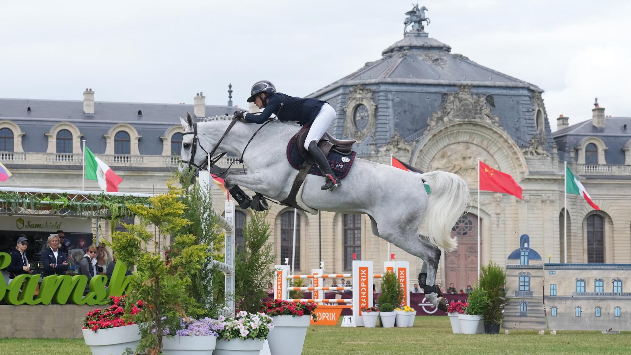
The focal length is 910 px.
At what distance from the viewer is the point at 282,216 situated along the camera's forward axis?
5625cm

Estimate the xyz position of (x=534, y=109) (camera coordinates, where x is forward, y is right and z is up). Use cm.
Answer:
(5550, 1336, 414)

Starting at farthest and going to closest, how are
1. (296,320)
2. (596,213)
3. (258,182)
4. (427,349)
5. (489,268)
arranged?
(596,213) → (489,268) → (427,349) → (296,320) → (258,182)

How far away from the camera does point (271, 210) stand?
185 ft

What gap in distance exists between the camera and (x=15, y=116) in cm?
5591

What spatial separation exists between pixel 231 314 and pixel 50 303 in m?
9.45

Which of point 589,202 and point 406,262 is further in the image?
point 589,202

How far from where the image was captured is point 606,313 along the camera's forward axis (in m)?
24.8

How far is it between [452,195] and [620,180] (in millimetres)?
50395

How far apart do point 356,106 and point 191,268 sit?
43.1 metres

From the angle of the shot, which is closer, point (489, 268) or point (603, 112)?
point (489, 268)

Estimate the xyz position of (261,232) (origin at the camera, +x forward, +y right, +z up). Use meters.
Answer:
(14.28, -0.85, -0.87)

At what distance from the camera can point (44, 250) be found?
1992cm

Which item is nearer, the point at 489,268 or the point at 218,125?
the point at 218,125

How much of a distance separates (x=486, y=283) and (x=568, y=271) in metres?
2.27

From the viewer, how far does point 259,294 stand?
1428cm

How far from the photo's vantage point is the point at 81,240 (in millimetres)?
25469

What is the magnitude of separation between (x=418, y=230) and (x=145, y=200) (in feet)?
35.4

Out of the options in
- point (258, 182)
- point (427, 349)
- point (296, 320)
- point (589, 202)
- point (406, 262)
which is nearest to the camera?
point (258, 182)

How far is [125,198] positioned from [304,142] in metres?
11.2

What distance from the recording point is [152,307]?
11.4m

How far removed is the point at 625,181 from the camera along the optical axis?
192 ft

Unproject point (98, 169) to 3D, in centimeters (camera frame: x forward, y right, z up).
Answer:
(3791, -903, 32)
